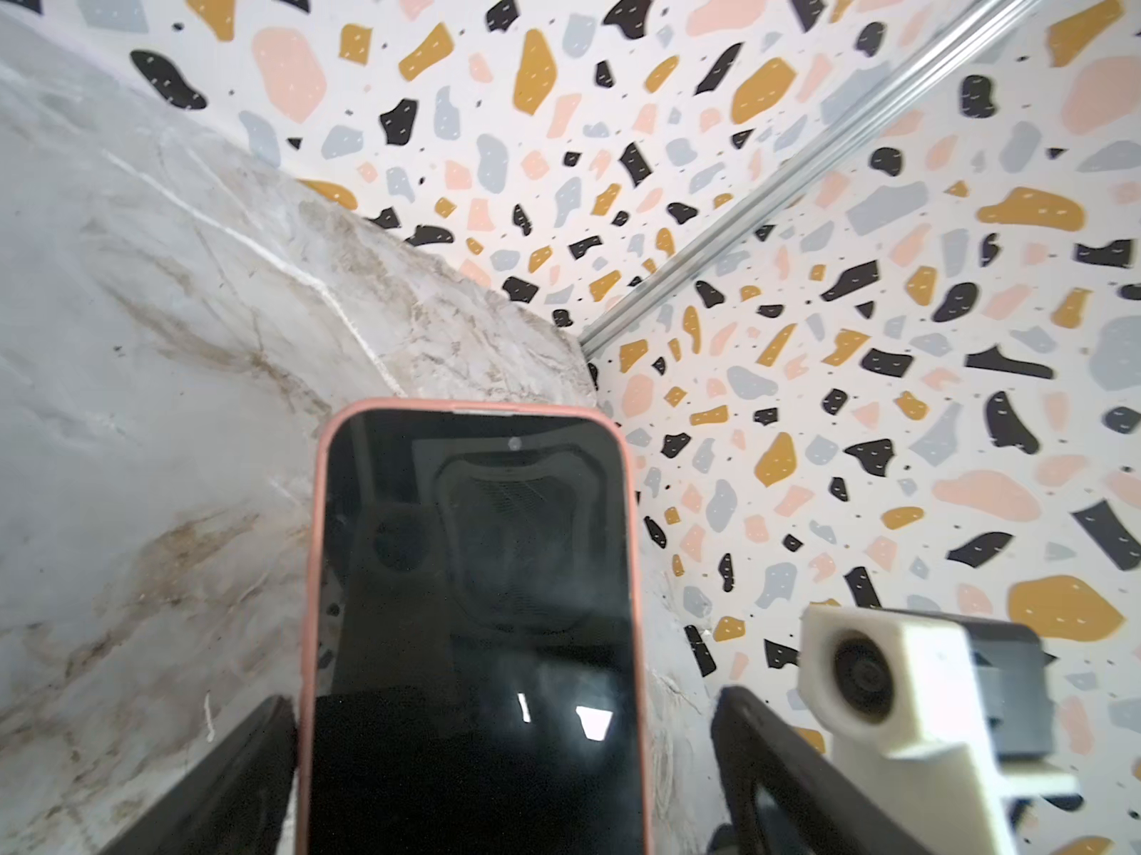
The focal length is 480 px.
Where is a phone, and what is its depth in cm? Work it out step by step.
Location: (472, 593)
Edges: (304, 627), (640, 627)
Size in the image = 640 - 304 = 336 px
True size: about 7.2 cm
Depth = focal length * true size / size in the image = 480 * 7.2 / 336 = 10.3 cm
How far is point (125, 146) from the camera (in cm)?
31.9
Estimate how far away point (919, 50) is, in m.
0.50
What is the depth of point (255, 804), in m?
0.08
